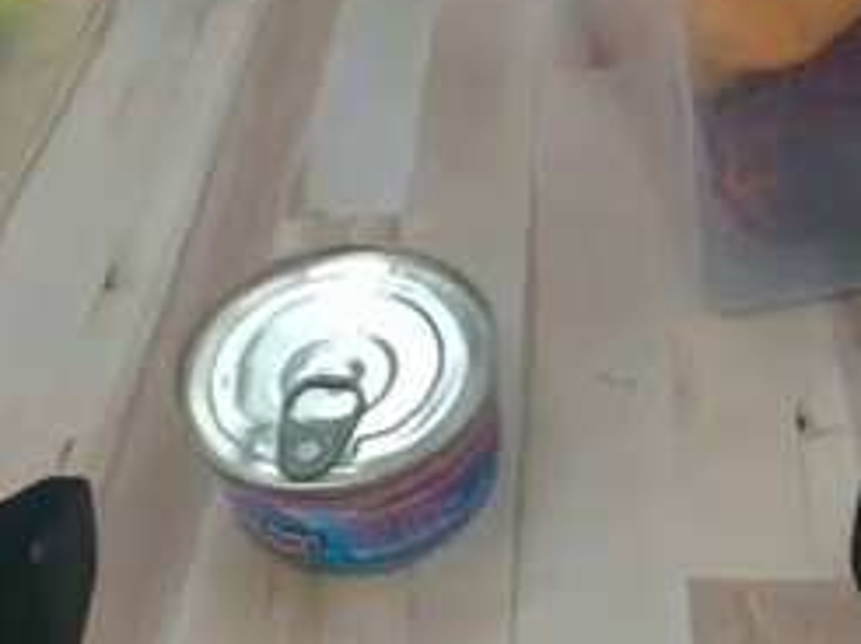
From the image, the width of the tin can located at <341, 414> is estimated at 8.1 cm.
